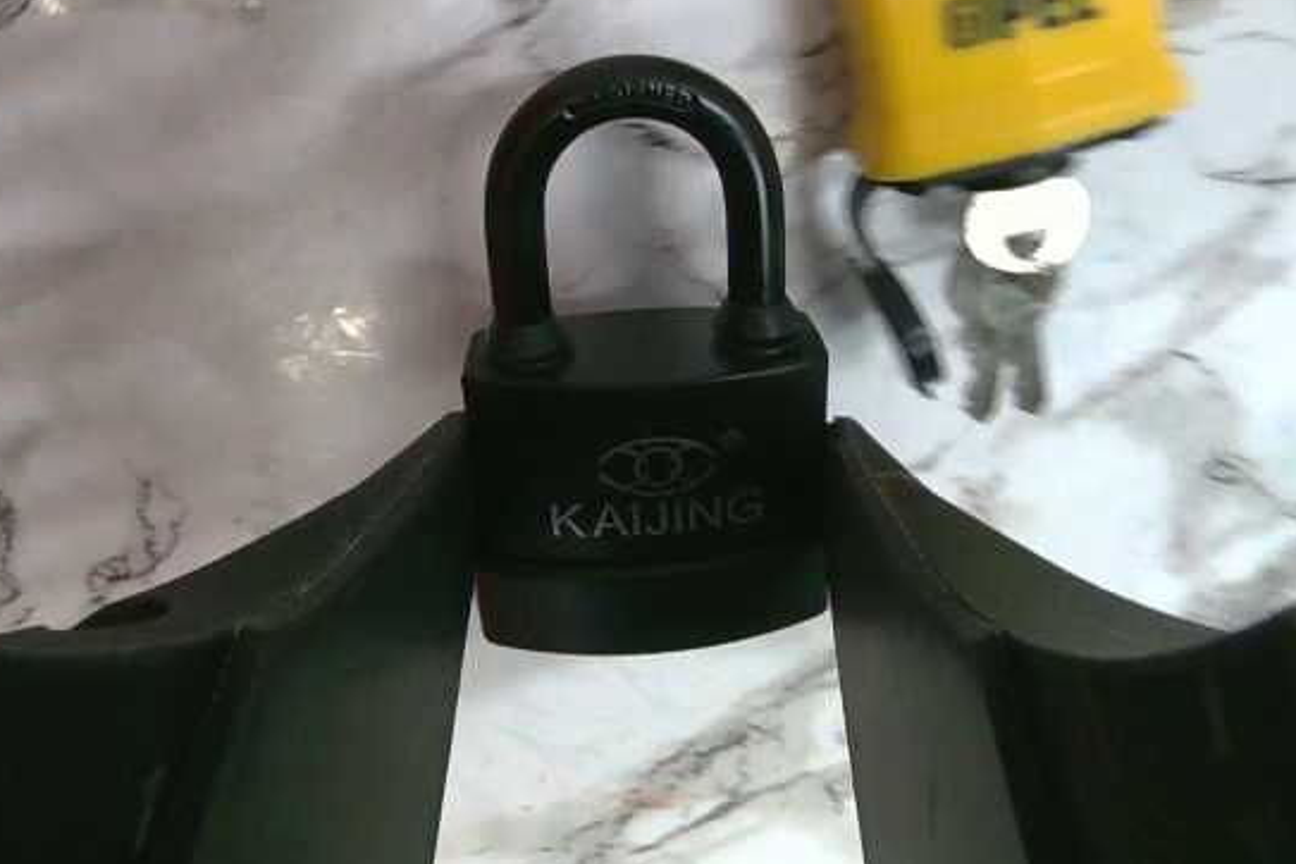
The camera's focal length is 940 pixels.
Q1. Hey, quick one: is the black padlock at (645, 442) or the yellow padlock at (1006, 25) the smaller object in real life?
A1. the yellow padlock

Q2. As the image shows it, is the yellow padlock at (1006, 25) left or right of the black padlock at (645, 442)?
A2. right

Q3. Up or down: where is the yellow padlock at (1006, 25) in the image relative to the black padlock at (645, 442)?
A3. up

